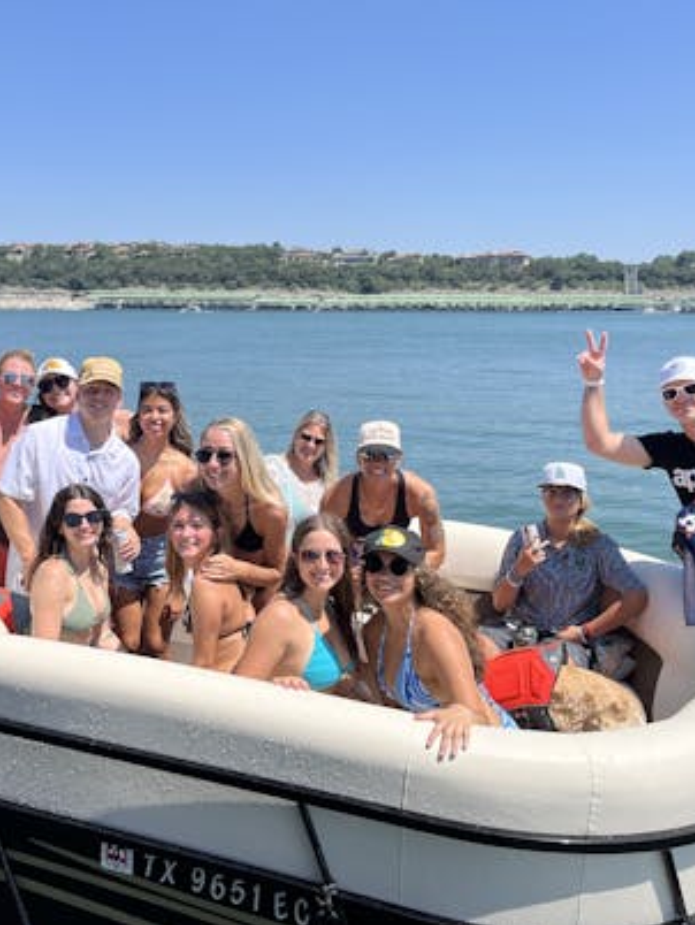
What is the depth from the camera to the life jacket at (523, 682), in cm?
265.6
